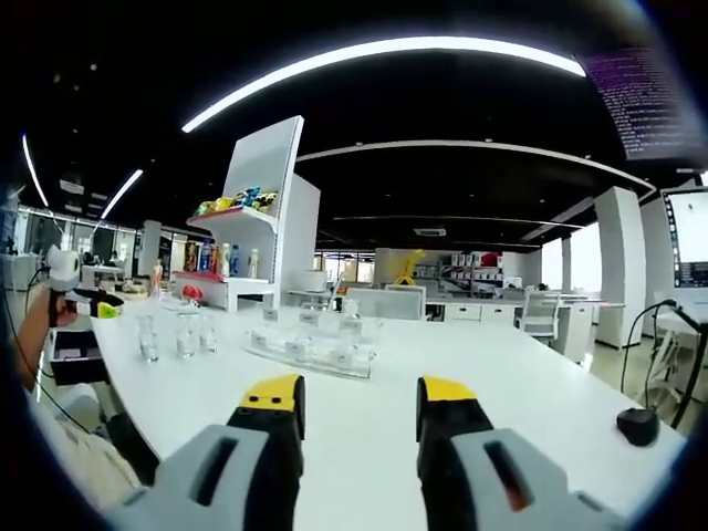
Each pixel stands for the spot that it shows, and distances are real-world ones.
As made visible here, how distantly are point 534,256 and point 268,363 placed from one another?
21.564ft

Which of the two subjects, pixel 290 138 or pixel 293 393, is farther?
pixel 290 138

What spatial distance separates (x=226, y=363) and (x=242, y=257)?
3.607 feet

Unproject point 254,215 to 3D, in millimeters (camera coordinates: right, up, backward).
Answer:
(-579, 275, -1136)

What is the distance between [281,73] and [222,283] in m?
1.69

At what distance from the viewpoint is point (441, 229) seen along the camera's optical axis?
552.1cm

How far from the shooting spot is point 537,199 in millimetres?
3472

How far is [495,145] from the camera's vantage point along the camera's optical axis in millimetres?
2283

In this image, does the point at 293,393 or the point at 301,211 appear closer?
the point at 293,393

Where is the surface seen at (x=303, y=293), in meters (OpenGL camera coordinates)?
(-0.751, -0.345, -2.872)

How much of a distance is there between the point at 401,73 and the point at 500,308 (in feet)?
8.67

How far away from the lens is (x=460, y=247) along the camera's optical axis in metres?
5.84

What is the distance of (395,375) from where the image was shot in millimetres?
460

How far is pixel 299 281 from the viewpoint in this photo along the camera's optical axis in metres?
3.44

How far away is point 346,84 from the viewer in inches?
75.78

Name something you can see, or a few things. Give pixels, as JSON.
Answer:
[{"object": "black computer mouse", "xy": [638, 425]}]

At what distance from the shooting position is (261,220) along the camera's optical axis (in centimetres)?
121.2

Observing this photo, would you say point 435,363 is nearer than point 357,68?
Yes
